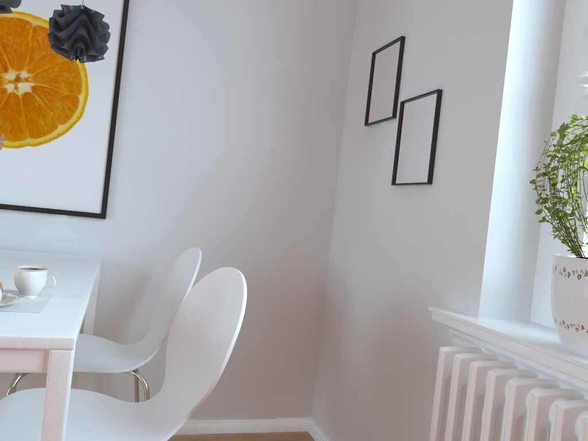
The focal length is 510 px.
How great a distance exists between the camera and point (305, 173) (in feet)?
7.99

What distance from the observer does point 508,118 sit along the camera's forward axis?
4.74 feet

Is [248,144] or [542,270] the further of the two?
[248,144]

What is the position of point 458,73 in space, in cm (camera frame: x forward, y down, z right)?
(164, -46, 58)

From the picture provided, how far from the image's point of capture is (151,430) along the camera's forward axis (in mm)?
1313

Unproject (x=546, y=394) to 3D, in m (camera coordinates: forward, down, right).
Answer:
(1.06, 0.37, 0.56)

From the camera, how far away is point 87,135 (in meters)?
2.13

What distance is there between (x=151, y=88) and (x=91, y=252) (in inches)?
29.5

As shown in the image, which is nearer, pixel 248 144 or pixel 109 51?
pixel 109 51

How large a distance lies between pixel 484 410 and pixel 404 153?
98 cm

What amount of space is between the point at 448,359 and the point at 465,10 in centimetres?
109

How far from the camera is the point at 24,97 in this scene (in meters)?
2.06

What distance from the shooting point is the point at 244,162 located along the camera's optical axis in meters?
2.35

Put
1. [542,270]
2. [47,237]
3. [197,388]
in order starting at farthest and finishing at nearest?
[47,237] > [542,270] > [197,388]

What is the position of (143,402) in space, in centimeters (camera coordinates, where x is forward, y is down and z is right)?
(146, 54, -39)

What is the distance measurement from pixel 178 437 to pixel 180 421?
43.1 inches

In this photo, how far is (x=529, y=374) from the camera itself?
1.20 m

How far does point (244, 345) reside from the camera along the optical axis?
238cm

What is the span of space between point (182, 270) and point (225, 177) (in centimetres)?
51

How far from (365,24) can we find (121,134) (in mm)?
1217

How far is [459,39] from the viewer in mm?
1657

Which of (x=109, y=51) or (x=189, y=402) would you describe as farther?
(x=109, y=51)

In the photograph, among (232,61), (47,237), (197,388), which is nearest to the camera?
(197,388)
